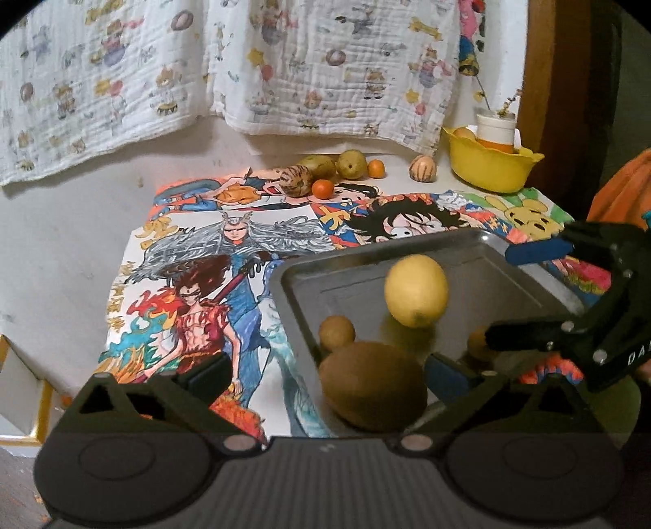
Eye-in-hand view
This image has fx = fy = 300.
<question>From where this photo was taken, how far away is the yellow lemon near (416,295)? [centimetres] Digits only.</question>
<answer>21.8</answer>
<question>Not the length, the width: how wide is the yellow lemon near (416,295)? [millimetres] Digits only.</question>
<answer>52</answer>
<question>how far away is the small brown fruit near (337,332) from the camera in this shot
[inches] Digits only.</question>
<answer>8.6</answer>
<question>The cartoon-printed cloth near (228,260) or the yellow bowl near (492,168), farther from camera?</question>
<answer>yellow bowl</answer>
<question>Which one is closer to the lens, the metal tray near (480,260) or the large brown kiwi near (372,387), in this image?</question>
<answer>large brown kiwi</answer>
